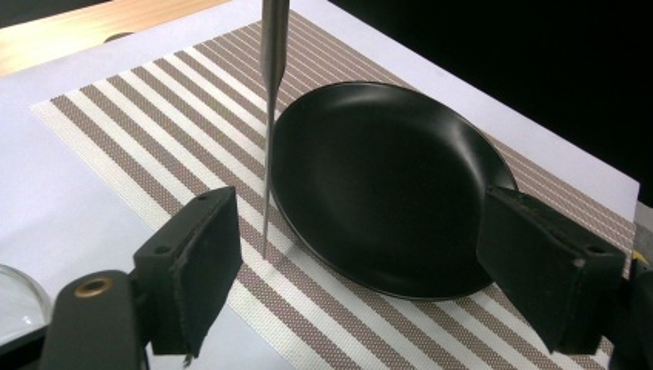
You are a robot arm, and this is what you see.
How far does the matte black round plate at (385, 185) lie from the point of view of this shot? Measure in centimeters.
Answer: 28.0 cm
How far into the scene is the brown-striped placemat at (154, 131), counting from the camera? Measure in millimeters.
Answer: 270 mm
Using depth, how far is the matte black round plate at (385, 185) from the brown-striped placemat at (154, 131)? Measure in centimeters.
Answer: 19.4 cm
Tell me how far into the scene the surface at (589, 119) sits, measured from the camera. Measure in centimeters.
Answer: 58.5 cm
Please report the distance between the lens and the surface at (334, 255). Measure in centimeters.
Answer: 22.0 cm
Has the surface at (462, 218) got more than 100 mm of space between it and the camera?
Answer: yes
